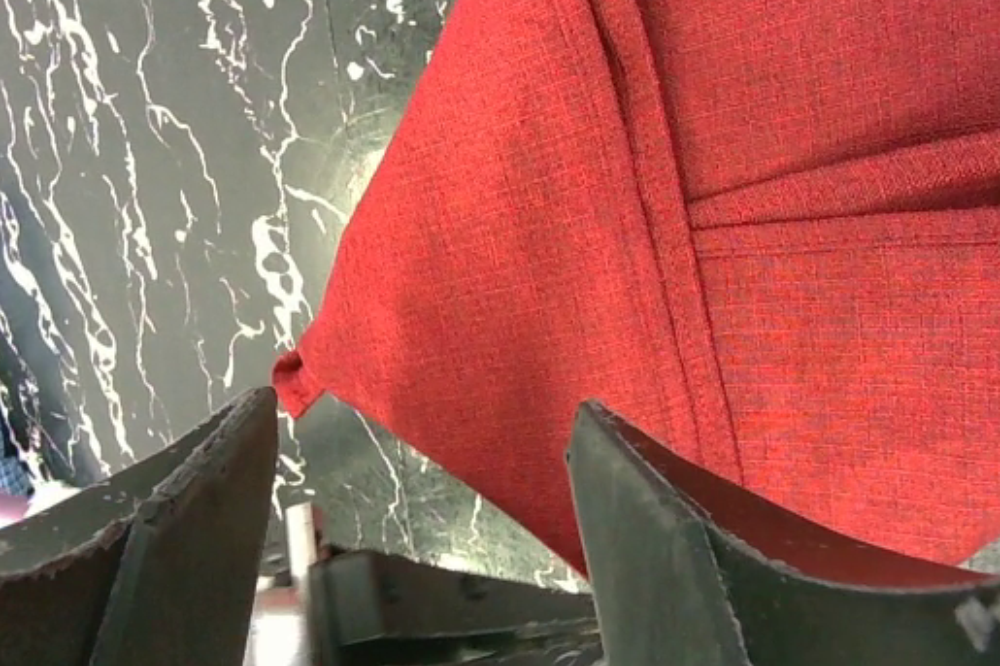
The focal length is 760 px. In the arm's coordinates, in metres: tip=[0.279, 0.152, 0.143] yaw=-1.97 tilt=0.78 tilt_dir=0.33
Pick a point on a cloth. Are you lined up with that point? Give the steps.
Cloth: pixel (707, 177)
Where the gripper would land if it went straight down: (625, 279)
Error right in the image ≈ 0.021 m
Error up in the image ≈ 0.034 m
Image right, in the arm's axes = (cos(yaw), sin(yaw)) = (cos(-1.97), sin(-1.97)) = (-0.389, -0.921)
Image up, in the arm's axes = (-sin(yaw), cos(yaw)) = (0.921, -0.389)
Move = error right × image right + error up × image up = 0.021 × (-0.389, -0.921) + 0.034 × (0.921, -0.389) = (0.023, -0.033) m
Target = tip + move = (0.279, 0.152) + (0.023, -0.033) = (0.302, 0.119) m
Length of the move = √(0.023² + (-0.033)²) = 0.040 m
Lined up (within 0.02 m)? 0.040 ≥ 0.02, so no
